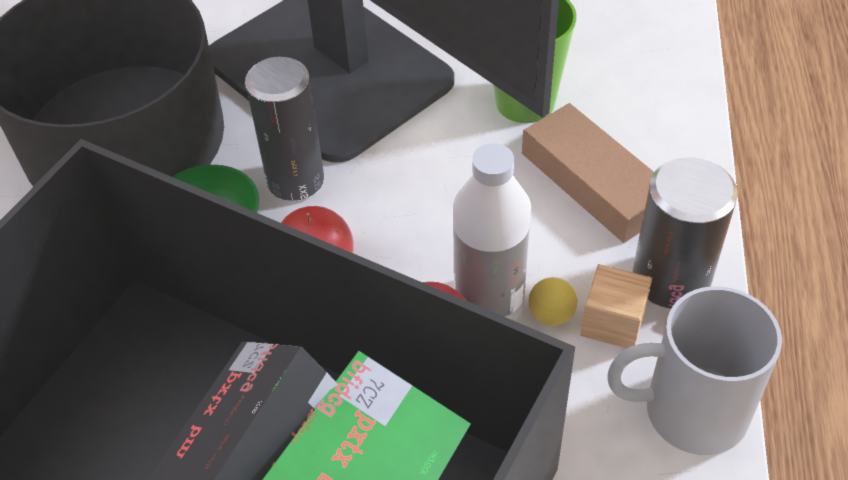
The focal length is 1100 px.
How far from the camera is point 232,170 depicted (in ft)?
3.22

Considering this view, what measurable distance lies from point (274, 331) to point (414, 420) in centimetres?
23.6

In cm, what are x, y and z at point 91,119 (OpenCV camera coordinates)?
(-32.3, -11.7, 106.5)

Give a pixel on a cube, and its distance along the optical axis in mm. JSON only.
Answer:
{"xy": [615, 306], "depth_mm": 861}

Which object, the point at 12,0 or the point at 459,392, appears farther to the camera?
the point at 12,0

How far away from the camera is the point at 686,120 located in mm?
1046

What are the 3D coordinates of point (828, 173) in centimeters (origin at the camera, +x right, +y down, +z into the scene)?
(74.7, -12.3, 202.3)

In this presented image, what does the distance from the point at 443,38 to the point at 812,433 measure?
3.573 feet

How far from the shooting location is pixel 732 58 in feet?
7.29

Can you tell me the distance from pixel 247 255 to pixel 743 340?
375 millimetres

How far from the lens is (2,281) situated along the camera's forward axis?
0.79m

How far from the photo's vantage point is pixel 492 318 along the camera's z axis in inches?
27.80

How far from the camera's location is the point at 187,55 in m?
1.07

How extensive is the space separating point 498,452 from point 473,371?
97 millimetres

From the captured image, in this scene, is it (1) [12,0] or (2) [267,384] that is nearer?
(2) [267,384]

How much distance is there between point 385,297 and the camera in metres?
0.75

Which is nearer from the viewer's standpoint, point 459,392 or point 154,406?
point 459,392

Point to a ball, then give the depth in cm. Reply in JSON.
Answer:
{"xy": [552, 301], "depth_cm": 87.6}

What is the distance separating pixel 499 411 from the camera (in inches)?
31.13
